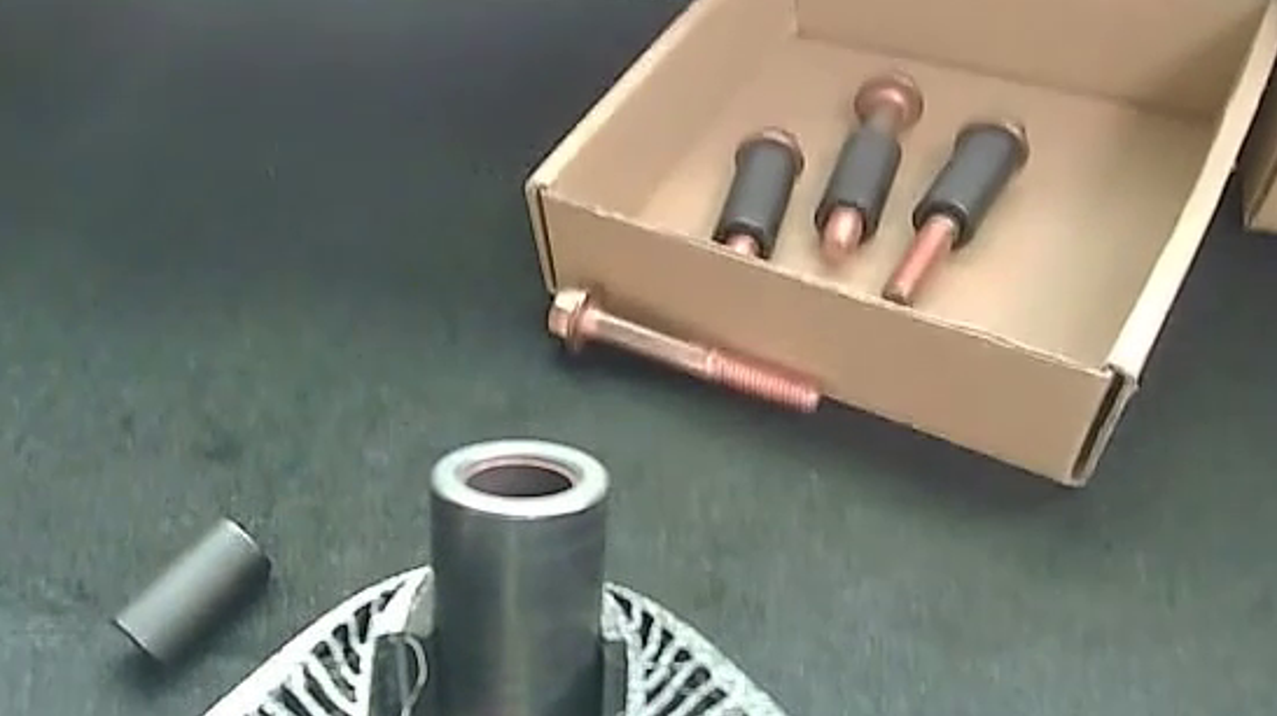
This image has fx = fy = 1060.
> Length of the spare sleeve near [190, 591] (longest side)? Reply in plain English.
Approximately 3.7cm.
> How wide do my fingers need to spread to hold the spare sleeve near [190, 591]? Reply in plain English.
About 2.0cm across.
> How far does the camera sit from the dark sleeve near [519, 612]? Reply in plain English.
Close to 11.1cm.
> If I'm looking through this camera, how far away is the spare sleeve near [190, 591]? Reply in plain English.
Around 27.0cm.
